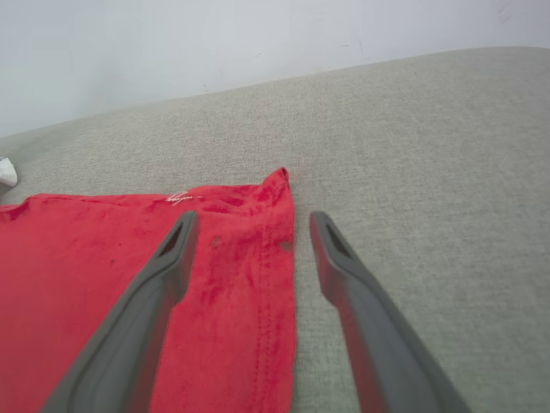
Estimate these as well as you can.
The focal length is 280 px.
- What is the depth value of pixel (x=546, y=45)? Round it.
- Roughly 44 centimeters.
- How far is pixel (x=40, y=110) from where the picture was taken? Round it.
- Roughly 53 centimeters.
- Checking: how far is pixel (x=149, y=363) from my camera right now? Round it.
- Roughly 6 centimeters.
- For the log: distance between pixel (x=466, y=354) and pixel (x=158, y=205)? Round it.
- Roughly 18 centimeters.
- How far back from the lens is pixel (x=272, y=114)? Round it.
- Roughly 27 centimeters.
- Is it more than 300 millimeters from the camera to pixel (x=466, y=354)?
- No.
